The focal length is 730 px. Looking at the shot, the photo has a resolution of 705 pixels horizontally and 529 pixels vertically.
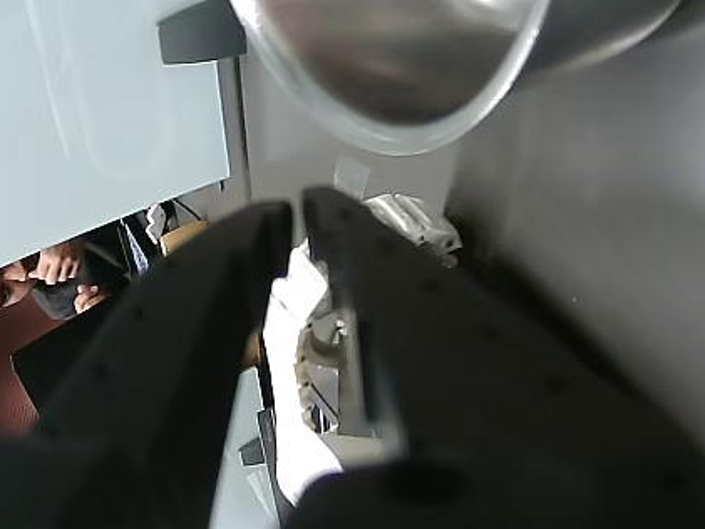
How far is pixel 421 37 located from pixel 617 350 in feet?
0.546

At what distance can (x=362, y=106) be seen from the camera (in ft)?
0.839

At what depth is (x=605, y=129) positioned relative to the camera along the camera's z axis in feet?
0.904

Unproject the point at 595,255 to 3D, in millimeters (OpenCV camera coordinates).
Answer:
(108, -4, 309)

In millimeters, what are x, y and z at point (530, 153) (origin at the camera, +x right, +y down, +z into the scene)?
(81, -51, 322)

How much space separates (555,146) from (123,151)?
1.269ft

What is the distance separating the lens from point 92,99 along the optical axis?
0.527m

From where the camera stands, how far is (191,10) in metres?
0.499

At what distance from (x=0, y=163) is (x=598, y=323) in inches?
17.76

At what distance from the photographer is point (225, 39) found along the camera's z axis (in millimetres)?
512

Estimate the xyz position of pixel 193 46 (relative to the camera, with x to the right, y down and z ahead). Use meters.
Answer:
(-0.116, -0.161, 0.504)

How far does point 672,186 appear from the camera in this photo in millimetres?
255

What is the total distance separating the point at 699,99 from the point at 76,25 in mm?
432

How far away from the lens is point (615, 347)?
31.6cm

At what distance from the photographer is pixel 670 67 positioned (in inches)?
9.24

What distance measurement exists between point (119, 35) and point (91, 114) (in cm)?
6.9

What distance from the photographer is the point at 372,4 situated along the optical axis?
0.300 m
